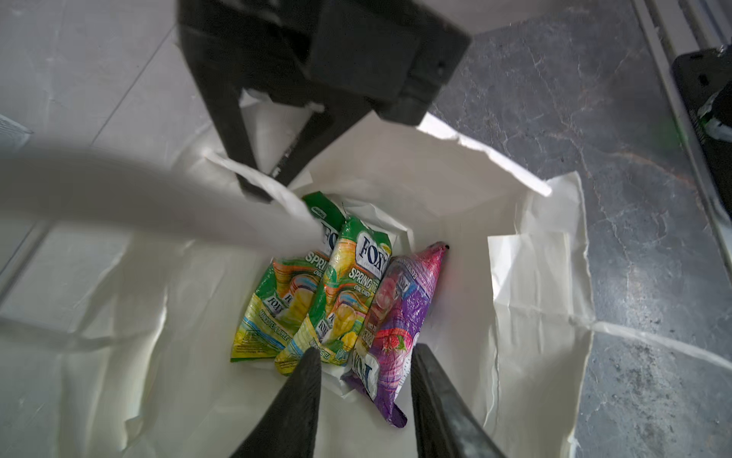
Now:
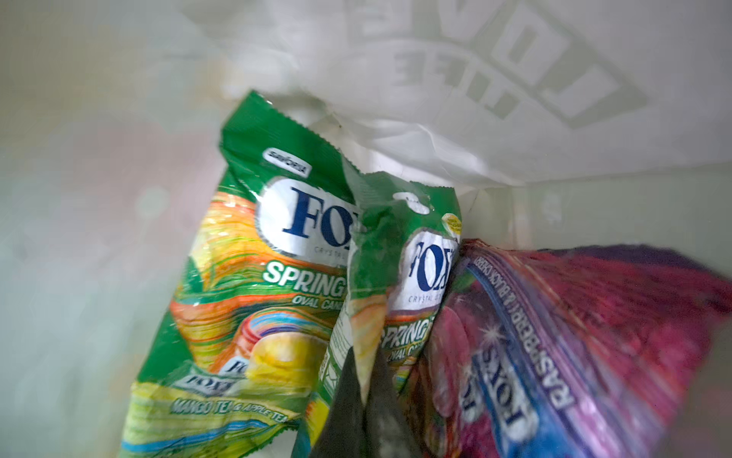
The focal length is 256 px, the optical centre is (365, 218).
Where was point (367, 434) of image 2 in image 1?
on the gripper
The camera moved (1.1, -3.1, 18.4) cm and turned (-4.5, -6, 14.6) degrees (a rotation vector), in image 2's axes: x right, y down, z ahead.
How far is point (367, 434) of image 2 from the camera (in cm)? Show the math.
Same point in image 1: it moves with the camera, so can't triangulate
Depth ≈ 6.3 cm
